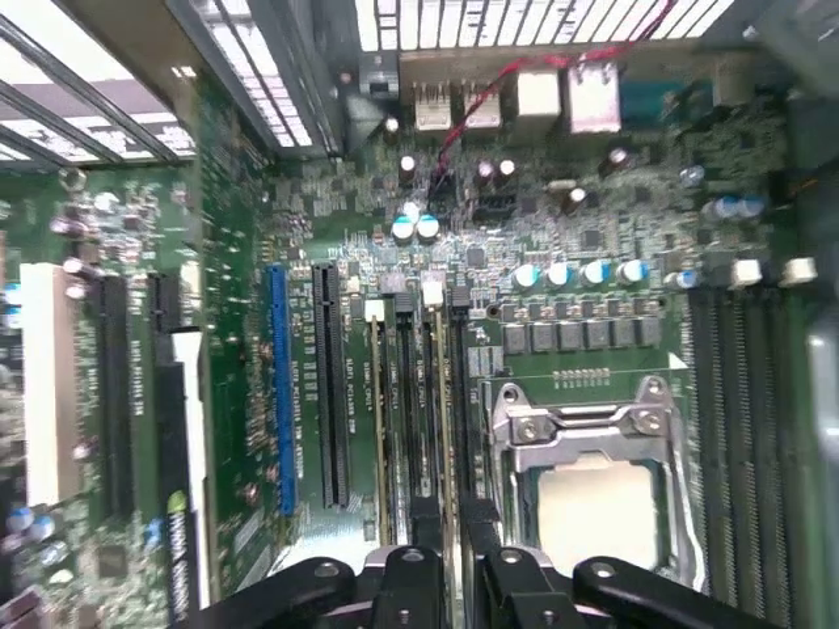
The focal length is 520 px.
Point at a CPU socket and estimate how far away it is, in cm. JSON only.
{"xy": [590, 486], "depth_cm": 19.2}
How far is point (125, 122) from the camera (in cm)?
16.5
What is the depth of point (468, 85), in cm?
18.3
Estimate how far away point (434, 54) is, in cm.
16.7
